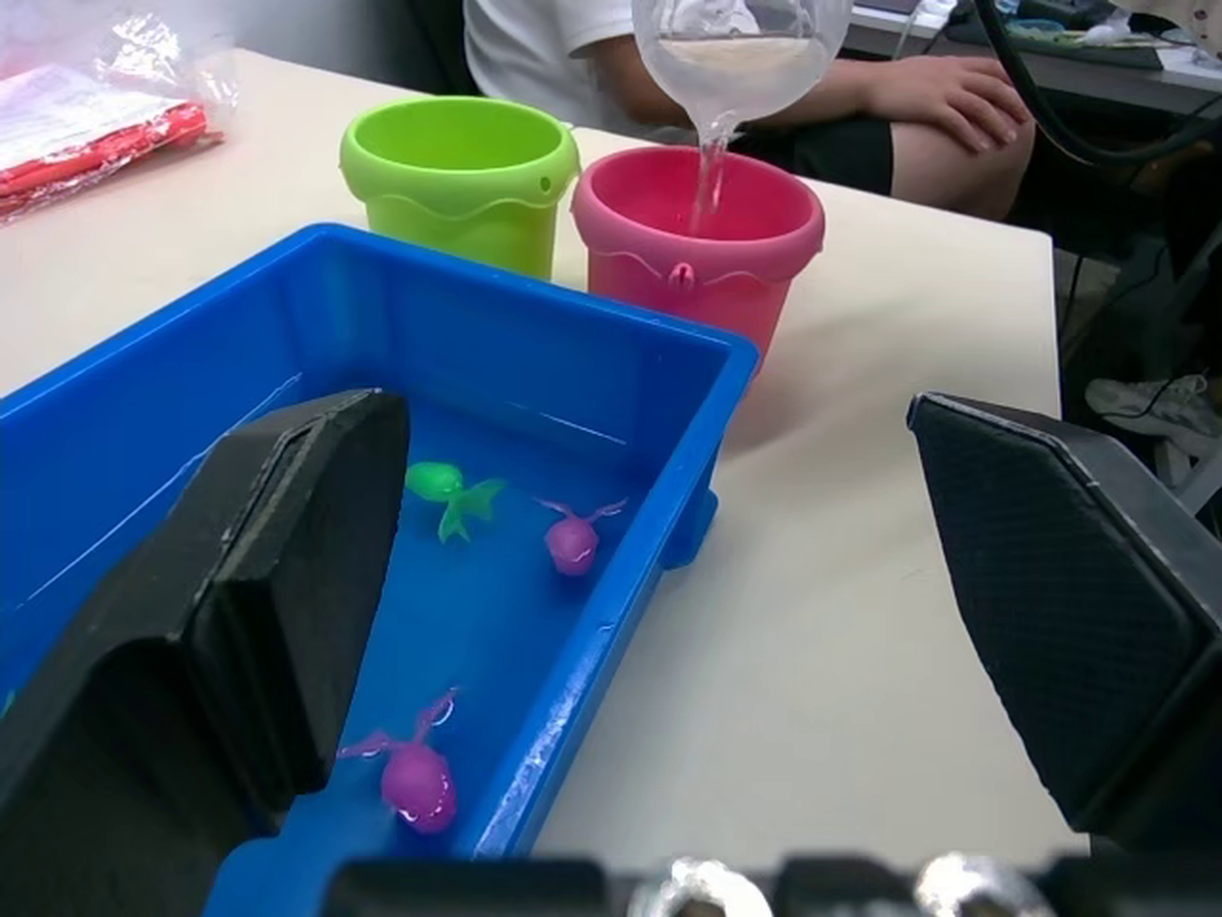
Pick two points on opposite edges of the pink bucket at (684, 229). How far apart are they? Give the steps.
Real span ~ 10.0 cm
Edge pixels: (577, 187), (795, 274)
Span in the image = sqrt((795 - 577)**2 + (274 - 187)**2) = 235 px
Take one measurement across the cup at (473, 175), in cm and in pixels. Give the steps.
Real span ~ 10.4 cm
Edge pixels: (342, 141), (558, 198)
Span in the image = sqrt((558 - 342)**2 + (198 - 141)**2) = 223 px
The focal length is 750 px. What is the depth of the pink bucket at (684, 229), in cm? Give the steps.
Distance from the camera = focal length * real span / span in the image = 750 * 10.0 / 235 = 31.9 cm
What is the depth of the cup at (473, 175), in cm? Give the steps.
Distance from the camera = focal length * real span / span in the image = 750 * 10.4 / 223 = 35.0 cm
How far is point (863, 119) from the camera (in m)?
0.812
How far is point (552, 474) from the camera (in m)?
0.312
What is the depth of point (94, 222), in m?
0.466
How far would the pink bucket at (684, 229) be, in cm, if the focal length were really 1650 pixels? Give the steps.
Distance from the camera = focal length * real span / span in the image = 1650 * 10.0 / 235 = 70.2 cm
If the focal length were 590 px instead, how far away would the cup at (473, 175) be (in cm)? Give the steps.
Distance from the camera = focal length * real span / span in the image = 590 * 10.4 / 223 = 27.5 cm
